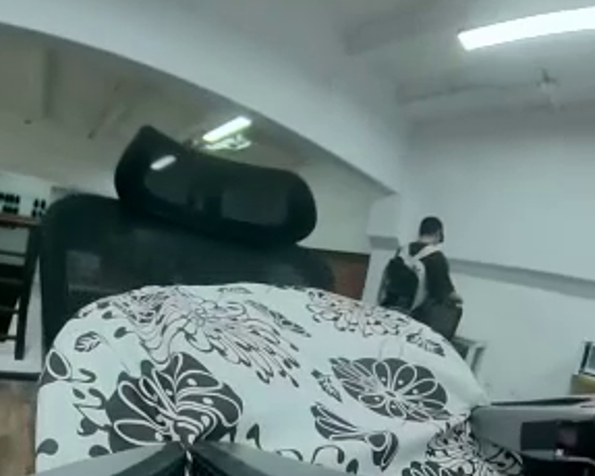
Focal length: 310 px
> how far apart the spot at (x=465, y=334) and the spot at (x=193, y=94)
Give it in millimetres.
About 3088 mm.
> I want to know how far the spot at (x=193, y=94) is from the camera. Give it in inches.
About 81.0 in.
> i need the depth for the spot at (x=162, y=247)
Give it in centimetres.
About 41.3 cm.
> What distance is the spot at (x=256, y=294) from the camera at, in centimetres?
About 28.7 cm.
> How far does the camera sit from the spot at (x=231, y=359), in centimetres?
About 17.7 cm.
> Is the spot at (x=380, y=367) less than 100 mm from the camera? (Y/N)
N.
